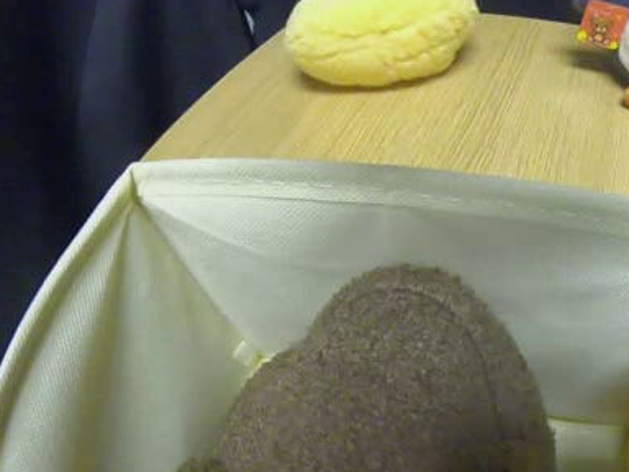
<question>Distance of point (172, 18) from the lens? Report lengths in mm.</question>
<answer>830 millimetres</answer>
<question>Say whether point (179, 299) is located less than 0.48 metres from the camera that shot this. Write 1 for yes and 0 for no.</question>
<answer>1</answer>
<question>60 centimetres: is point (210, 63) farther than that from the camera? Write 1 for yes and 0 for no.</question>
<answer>1</answer>
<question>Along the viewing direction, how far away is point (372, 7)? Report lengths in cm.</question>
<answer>41 centimetres</answer>
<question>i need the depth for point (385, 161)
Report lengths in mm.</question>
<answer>412 millimetres</answer>
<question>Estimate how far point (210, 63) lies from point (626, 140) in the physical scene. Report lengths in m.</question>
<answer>0.76 metres</answer>
